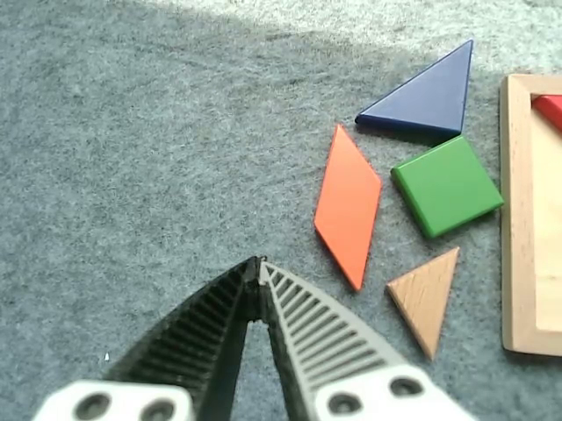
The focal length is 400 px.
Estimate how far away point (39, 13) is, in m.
0.217
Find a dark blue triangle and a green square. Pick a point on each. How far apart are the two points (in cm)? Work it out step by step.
Dark blue triangle: pixel (425, 93), depth ≈ 18.1 cm
Green square: pixel (447, 187), depth ≈ 17.2 cm
Gap in the image plane ≈ 4.4 cm
Depth gap = 18.1 - 17.2 = 0.9 cm
Distance = √(gap in the image plane² + depth gap²) = √(4.4² + 0.9²) = 4.5 cm
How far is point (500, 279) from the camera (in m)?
0.172
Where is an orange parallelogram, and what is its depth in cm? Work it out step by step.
Pixel: (348, 203)
Edge pixels: (318, 201), (376, 213)
Size in pixels = √((376 - 318)² + (213 - 201)²) = 59 px
Physical size ≈ 2.5 cm
Depth = focal length · physical size / size in pixels = 400 · 2.5 / 59 = 16.9 cm
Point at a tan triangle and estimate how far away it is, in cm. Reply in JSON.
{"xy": [425, 296], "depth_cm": 16.4}
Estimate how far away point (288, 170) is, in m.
0.188
